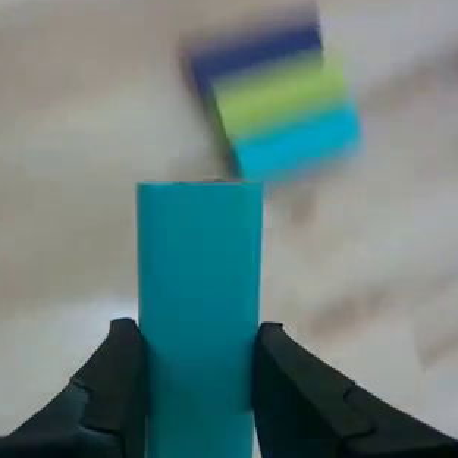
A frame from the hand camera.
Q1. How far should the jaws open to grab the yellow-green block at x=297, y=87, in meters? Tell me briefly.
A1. The yellow-green block at x=297, y=87 is approximately 0.030 meters in width.

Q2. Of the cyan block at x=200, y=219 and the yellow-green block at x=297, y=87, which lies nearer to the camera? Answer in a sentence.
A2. Of the cyan block at x=200, y=219 and the yellow-green block at x=297, y=87, the shallower in depth is the cyan block.

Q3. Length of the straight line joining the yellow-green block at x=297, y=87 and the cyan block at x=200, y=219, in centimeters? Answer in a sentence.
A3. The distance of the yellow-green block at x=297, y=87 from the cyan block at x=200, y=219 is about 19.5 centimeters.

